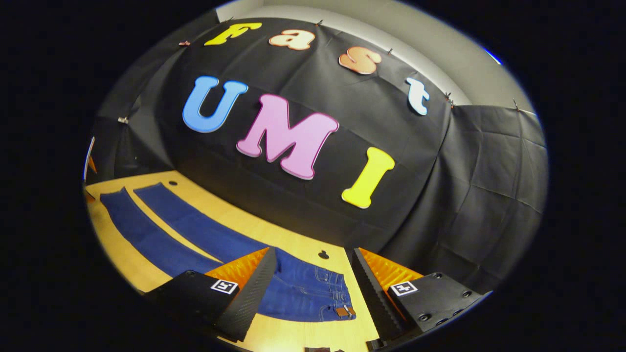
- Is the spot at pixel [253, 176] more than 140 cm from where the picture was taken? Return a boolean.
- false
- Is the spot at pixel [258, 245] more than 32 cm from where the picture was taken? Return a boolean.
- true
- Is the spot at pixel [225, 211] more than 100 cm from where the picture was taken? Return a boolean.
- false
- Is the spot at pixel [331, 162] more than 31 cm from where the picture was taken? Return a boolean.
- true
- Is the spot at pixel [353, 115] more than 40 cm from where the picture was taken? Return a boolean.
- true
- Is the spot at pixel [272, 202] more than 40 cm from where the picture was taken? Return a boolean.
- true
